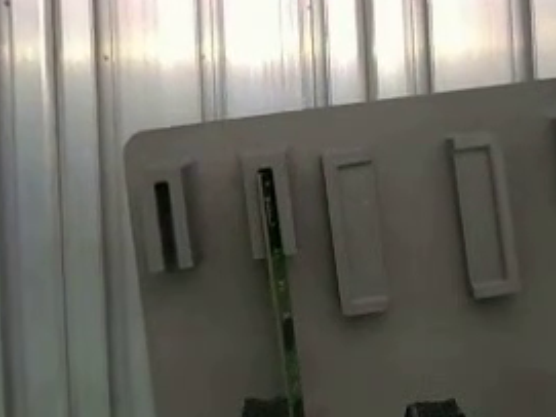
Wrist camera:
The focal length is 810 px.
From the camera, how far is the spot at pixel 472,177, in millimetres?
293 millimetres.
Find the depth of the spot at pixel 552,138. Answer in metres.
0.300 metres.
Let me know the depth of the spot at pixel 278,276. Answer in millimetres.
289 millimetres.
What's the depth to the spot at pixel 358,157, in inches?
11.4 inches.
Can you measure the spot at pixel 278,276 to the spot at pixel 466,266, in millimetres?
71 millimetres.
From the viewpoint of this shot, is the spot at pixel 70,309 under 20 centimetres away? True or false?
False.
